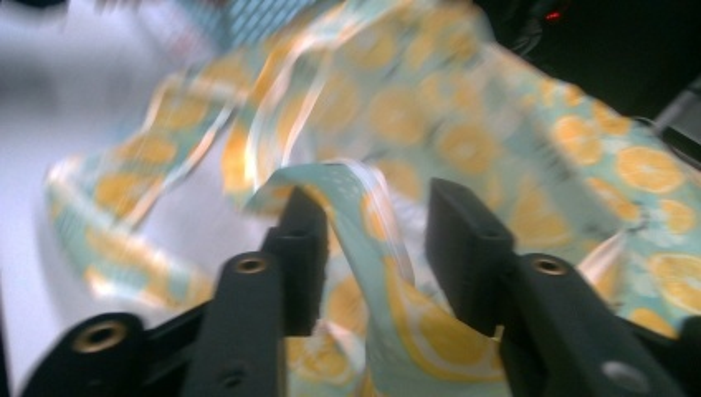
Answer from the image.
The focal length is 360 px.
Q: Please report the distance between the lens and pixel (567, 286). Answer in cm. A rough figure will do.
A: About 6 centimeters.
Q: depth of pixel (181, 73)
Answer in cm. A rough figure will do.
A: About 33 centimeters.
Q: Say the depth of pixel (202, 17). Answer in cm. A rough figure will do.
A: About 36 centimeters.
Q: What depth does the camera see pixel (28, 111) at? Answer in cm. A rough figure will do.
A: About 27 centimeters.
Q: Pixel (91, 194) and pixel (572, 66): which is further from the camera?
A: Pixel (572, 66).
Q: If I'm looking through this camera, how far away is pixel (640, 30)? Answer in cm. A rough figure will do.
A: About 139 centimeters.
